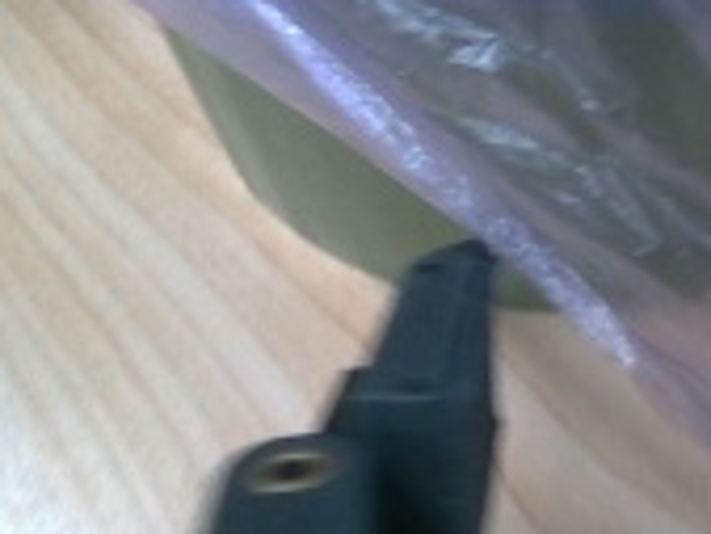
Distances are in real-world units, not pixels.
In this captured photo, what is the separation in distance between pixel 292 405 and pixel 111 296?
0.140ft

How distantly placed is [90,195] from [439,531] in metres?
0.137

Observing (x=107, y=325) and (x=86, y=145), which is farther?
(x=86, y=145)

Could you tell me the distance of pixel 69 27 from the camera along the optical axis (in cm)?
23.1

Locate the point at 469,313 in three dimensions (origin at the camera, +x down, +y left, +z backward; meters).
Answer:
(0.004, -0.011, -0.086)

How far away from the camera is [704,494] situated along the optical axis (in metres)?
0.132

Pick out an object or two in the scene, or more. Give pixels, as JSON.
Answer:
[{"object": "film", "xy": [662, 258]}]

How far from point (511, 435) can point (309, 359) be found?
37mm

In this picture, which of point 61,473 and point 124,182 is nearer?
point 61,473

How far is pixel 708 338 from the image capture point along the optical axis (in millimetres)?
135

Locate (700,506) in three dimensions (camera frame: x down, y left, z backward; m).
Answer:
(0.036, -0.051, -0.131)

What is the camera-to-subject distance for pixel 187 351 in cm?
16.6

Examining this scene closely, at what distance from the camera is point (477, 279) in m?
0.092

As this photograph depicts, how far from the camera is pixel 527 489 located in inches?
5.44

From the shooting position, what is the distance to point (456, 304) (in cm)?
8.7

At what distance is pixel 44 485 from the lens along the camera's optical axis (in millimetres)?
155
